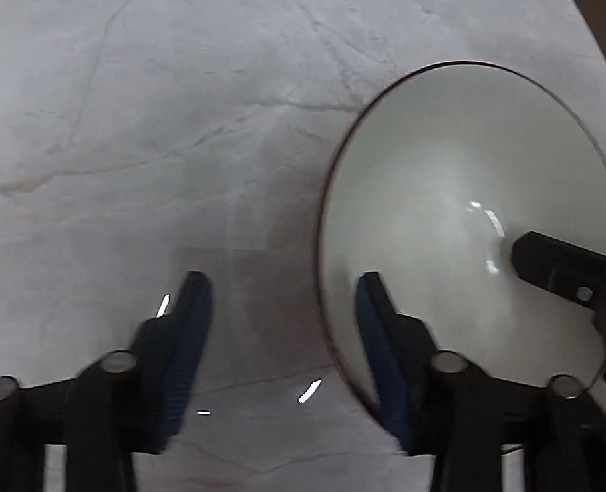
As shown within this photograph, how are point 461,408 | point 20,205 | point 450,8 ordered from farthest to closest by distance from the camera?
point 450,8
point 20,205
point 461,408

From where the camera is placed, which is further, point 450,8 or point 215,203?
point 450,8

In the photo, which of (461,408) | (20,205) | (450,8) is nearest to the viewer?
(461,408)

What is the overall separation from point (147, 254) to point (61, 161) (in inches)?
1.96

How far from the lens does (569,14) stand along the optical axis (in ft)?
0.64

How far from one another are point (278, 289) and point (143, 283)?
4.8 centimetres

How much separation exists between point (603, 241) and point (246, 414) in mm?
154

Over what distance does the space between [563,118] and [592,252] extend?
0.05m

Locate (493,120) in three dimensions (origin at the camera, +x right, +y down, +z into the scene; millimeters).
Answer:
(72, -44, 138)

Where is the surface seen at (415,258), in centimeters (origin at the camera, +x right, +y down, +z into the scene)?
(4.1, 0.6, 14.9)

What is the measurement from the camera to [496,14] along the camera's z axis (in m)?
0.18

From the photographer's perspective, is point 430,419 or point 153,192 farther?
point 153,192

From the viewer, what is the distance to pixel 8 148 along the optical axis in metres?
0.13

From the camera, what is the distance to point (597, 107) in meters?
0.19

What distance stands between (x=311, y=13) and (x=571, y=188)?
0.13m

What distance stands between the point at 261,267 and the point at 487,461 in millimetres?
103

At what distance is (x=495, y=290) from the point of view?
15.5 centimetres

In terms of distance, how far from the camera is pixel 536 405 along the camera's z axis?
7.2cm

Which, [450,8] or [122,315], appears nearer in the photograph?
[122,315]

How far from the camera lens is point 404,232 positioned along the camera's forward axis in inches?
5.80

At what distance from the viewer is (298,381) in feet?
0.47

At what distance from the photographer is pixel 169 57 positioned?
5.72 inches

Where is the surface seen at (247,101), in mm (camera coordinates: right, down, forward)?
(-21, -55, 150)
